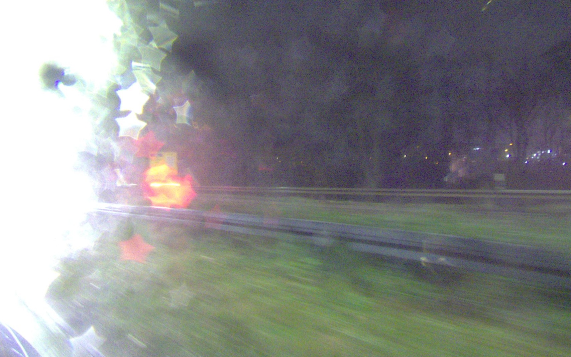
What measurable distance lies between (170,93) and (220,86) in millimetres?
321

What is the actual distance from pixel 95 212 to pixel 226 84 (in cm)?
863

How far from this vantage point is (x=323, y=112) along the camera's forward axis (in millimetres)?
18784

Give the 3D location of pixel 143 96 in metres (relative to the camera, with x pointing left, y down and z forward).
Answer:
(0.83, -0.47, 1.95)

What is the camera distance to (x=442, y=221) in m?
3.42

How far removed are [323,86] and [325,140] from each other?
753 inches

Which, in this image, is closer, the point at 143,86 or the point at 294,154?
the point at 143,86

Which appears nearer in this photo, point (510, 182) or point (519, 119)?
point (510, 182)

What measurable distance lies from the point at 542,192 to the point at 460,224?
36.1 ft

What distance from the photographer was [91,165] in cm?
5560

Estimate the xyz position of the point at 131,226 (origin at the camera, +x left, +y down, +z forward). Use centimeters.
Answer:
(341, 102, 736)

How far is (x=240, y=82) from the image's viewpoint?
220 cm

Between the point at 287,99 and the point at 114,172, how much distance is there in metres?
59.6

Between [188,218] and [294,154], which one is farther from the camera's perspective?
[294,154]

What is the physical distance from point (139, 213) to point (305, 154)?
1874cm

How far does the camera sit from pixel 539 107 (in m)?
28.7

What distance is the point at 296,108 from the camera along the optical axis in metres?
2.44

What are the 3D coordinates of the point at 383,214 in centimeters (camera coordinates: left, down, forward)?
(-115, 41, 390)

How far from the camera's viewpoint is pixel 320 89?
242 cm

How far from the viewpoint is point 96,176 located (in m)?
56.2

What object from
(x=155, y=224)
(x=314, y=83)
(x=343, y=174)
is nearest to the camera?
(x=314, y=83)

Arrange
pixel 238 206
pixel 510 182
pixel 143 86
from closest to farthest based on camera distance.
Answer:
pixel 143 86
pixel 238 206
pixel 510 182

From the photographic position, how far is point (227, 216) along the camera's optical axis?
5275mm
